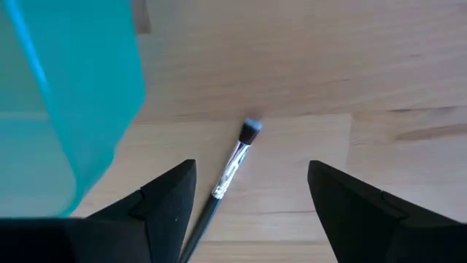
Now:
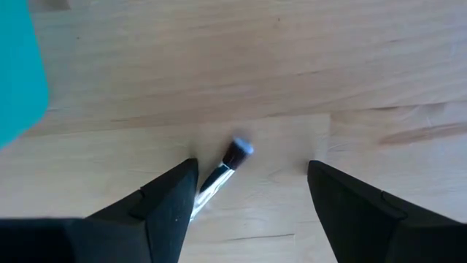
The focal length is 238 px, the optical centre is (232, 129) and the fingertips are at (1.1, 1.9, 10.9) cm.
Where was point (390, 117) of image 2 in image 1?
[404, 118]
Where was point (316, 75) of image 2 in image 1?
[342, 83]
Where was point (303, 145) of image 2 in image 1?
[328, 139]
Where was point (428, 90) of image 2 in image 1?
[438, 97]
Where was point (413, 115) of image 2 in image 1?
[424, 117]
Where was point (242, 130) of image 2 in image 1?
[276, 125]
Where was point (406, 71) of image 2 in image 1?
[420, 81]
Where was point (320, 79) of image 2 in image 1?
[345, 87]
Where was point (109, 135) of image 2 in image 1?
[175, 126]
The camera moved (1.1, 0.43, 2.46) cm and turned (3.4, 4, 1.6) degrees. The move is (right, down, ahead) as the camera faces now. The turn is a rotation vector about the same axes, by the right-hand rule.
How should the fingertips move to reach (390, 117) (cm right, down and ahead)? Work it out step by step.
In image 1: (404, 118)
Lens distortion: small
Corrected for the turn = (404, 118) rotated by (-3.4, -4, -1.6) degrees = (379, 128)
Shift in x = 379 - 390 = -11 px
Pixels from centre = 379 - 232 = 147 px
Depth = (focal length · move right - pixels from centre · move ahead) / shift = (238 · 1.1 - 147 · 2.46) / (-11) = (261.8 - 361.62) / (-11) = -99.82 / (-11) = 9.1 cm
Right of the camera = (x - centre x) · depth / focal length = (390 - 232) · 9.1 / 238 = 6.0 cm
Down from the camera = (y - centre y) · depth / focal length = (117 - 129) · 9.1 / 238 = -0.5 cm
Offset = (right, down, depth) - fingertips = (6.0, -0.5, 9.1) - (1.1, 1.9, 10.9) = (4.9, -2.4, -1.8) cm
Is that point where the fingertips would close? no
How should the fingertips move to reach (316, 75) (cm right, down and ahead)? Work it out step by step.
In image 1: (342, 83)
Lens distortion: small
Corrected for the turn = (342, 83) rotated by (-3.4, -4, -1.6) degrees = (320, 96)
Shift in y = 96 - 75 = 21 px
Pixels from centre = 96 - 129 = -33 px
Depth = (focal length · move down - pixels from centre · move ahead) / shift = (238 · 0.43 - (-33) · 2.46) / 21 = (102.34 - (-81.18)) / 21 = 183.52 / 21 = 8.7 cm
Right of the camera = (x - centre x) · depth / focal length = (316 - 232) · 8.7 / 238 = 3.1 cm
Down from the camera = (y - centre y) · depth / focal length = (75 - 129) · 8.7 / 238 = -2.0 cm
Offset = (right, down, depth) - fingertips = (3.1, -2.0, 8.7) - (1.1, 1.9, 10.9) = (2.0, -3.9, -2.2) cm
Is that point where the fingertips would close? no
